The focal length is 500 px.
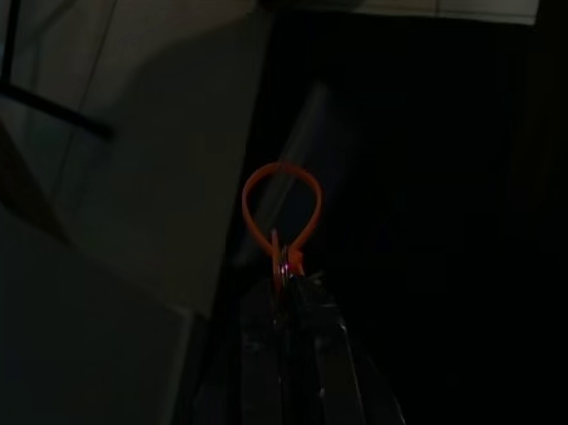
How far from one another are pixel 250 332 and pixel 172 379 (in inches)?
22.90

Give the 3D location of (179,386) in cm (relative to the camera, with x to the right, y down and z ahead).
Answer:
(-13.3, 22.3, 62.1)

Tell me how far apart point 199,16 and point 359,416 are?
35.68 inches

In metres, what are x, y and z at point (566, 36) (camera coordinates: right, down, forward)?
(0.215, -0.134, 0.404)

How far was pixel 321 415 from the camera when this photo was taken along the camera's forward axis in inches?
2.73

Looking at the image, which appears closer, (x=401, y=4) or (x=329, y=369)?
(x=329, y=369)

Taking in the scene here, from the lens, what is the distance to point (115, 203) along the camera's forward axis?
2.601 feet

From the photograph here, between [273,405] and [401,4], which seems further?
[401,4]

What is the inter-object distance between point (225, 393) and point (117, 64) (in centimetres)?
88.5

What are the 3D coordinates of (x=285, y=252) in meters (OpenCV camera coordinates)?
(0.000, 0.010, 0.119)

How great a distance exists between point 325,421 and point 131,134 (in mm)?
814

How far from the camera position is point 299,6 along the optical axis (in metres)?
0.905

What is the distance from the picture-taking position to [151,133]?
0.821 metres

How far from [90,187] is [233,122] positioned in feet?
0.842

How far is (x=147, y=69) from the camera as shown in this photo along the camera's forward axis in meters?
0.856

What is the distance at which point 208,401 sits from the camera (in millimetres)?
73

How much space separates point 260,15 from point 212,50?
104 millimetres

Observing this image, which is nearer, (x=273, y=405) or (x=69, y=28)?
(x=273, y=405)

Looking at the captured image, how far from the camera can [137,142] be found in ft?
2.685

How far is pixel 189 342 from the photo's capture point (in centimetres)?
65.0

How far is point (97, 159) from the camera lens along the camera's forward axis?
81.5 centimetres
